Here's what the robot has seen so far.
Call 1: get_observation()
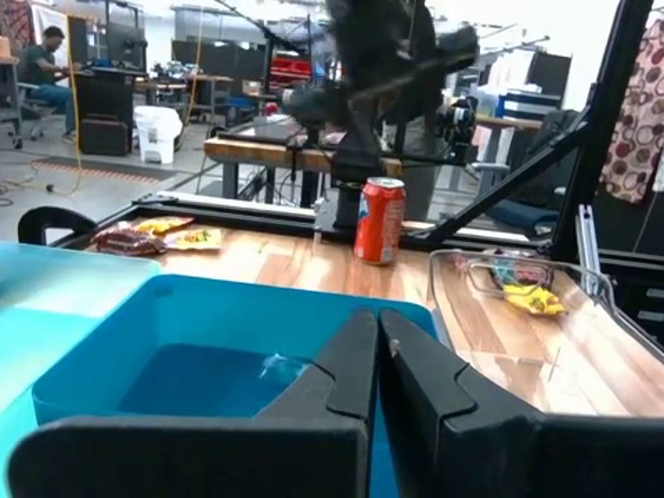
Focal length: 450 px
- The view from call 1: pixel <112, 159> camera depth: 200.9 in.
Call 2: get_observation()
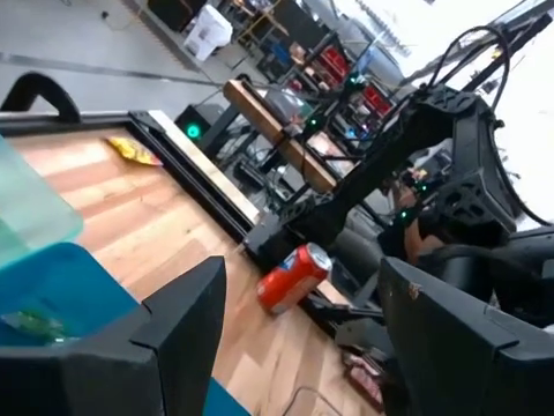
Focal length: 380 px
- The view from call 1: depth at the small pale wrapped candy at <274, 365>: 16.0 in.
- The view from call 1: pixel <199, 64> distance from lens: 197.0 in.
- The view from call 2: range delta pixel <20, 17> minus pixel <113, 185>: 77.3 in.
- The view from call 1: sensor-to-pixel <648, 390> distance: 17.0 in.
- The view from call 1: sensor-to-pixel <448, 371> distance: 2.8 in.
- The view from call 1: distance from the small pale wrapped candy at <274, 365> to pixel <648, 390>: 14.5 in.
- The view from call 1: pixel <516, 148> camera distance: 150.4 in.
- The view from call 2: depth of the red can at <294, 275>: 22.8 in.
